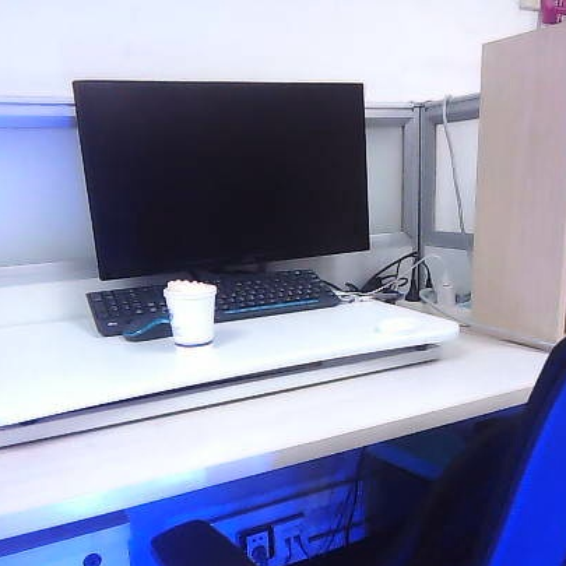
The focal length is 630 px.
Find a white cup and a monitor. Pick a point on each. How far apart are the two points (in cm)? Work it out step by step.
White cup: pixel (192, 312), depth: about 93.9 cm
Monitor: pixel (220, 173), depth: about 120.1 cm
Offset in the image plane: about 27.2 cm
Depth offset = 120.1 - 93.9 = 26.2 cm
Distance = sqrt(offset in the image plane^2 + depth offset^2) = sqrt(27.2^2 + 26.2^2) = 37.8 cm
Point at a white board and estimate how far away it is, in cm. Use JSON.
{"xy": [49, 372], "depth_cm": 88.0}
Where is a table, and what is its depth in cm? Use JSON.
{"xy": [259, 449], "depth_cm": 74.7}
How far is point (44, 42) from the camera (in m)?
1.128
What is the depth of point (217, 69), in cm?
126.4
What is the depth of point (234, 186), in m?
1.215
